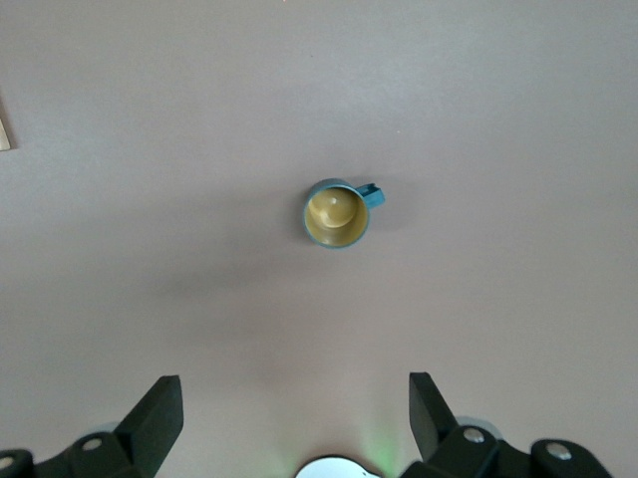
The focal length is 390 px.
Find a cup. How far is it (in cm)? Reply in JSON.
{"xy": [337, 208], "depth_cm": 56.2}
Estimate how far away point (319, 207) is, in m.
0.562
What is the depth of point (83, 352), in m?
0.640
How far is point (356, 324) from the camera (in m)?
0.624
